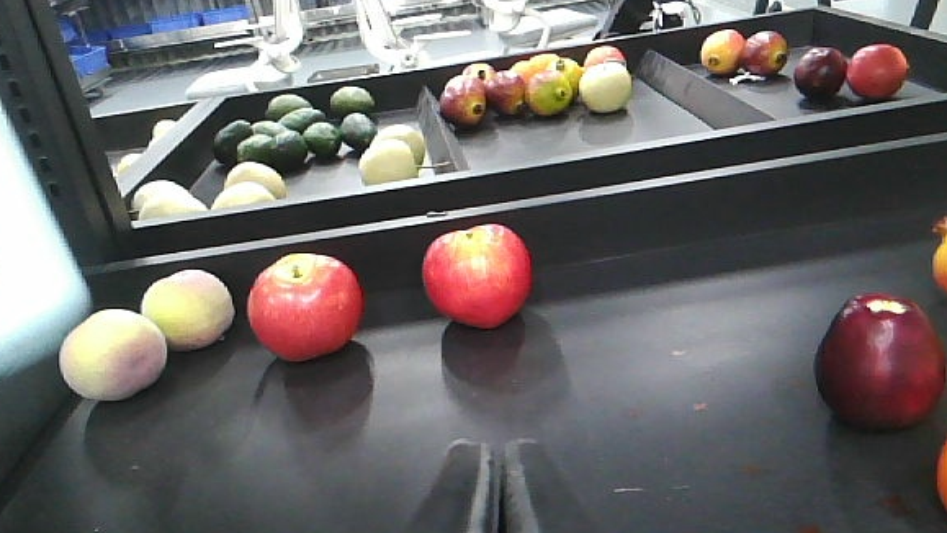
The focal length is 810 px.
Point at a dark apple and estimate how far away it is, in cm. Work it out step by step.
Position in the image: (879, 358)
Endpoints: (879, 295), (879, 429)
Size in the image = 429 − 295 = 134 px
Real size ≈ 8.6 cm
Distance = focal length × real size / size in the image = 810 × 8.6 / 134 = 52.0 cm
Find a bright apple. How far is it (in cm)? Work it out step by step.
Position in the image: (308, 300)
Endpoints: (249, 321), (360, 289)
Size in the image = √((360 − 249)² + (321 − 289)²) = 116 px
Real size ≈ 10.0 cm
Distance = focal length × real size / size in the image = 810 × 10.0 / 116 = 69.8 cm
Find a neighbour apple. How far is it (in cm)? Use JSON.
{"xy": [879, 67], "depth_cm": 117.3}
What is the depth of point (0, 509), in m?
0.594
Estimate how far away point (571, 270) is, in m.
0.839
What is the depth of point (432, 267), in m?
0.728
